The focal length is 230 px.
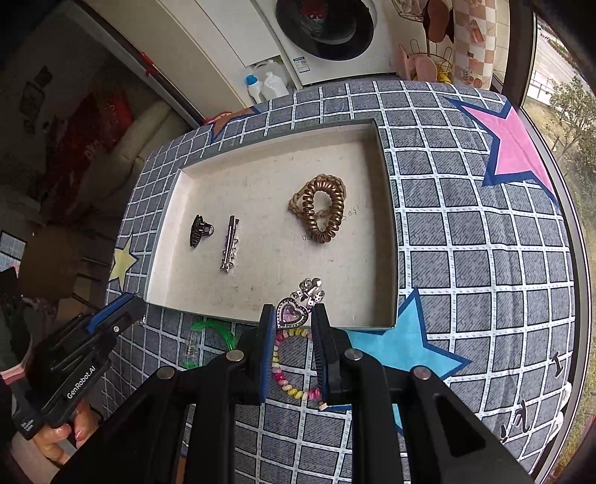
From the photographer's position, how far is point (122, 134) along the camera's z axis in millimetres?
1064

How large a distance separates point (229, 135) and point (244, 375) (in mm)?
369

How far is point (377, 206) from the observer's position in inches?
8.11

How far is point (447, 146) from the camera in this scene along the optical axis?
0.196 meters

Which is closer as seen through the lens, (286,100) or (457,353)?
(457,353)

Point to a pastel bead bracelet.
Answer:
[283, 381]

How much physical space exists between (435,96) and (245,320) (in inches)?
14.70

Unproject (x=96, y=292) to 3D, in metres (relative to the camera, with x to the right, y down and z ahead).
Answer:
(-1.608, 0.318, 1.362)

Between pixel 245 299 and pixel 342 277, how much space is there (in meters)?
0.101

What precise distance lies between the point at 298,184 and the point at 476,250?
0.649ft

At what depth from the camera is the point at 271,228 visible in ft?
0.797

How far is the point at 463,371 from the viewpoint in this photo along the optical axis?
0.444ft

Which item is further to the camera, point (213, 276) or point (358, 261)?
point (213, 276)

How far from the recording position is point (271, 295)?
0.221m

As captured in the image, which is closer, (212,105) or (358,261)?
(358,261)

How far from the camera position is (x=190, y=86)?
79.6 cm

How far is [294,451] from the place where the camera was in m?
0.164

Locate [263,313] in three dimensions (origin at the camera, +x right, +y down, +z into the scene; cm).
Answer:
(-1.3, 2.9, 10.8)
